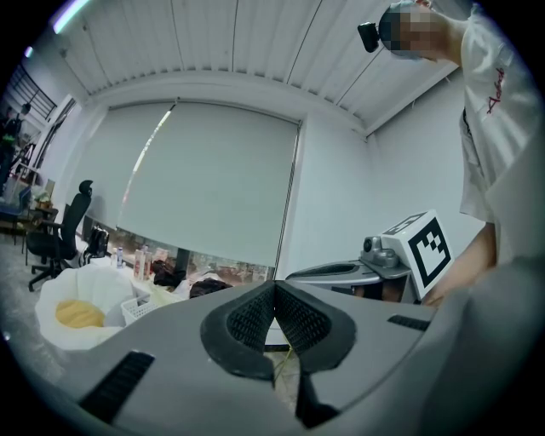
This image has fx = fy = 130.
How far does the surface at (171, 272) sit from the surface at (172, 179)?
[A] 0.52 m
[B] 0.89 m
[B]
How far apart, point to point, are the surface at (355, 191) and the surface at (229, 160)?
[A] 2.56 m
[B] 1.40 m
[B]
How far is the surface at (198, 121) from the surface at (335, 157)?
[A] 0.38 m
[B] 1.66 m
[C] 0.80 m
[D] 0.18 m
[B]
